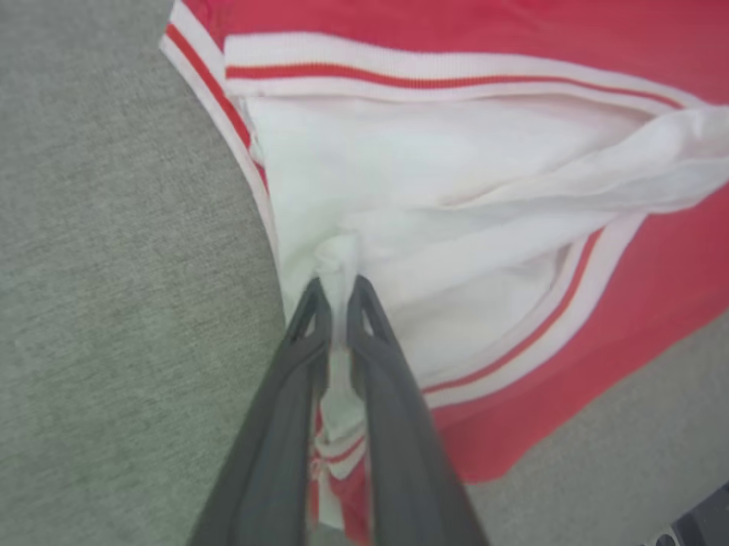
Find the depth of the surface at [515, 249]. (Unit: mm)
In this image, the depth of the surface at [515, 249] is roughly 125 mm.
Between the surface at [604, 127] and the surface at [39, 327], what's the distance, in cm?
The distance separating the surface at [604, 127] and the surface at [39, 327] is roughly 20.7 cm.
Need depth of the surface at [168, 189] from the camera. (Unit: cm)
Relative to the camera, the surface at [168, 189] sits at a depth of 11.8 cm.
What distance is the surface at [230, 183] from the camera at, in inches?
Measured from the camera, the surface at [230, 183] is 4.8 in away.
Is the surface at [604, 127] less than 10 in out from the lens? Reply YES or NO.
YES.
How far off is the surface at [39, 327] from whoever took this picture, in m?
The z-distance from the camera to the surface at [39, 327] is 0.109 m.
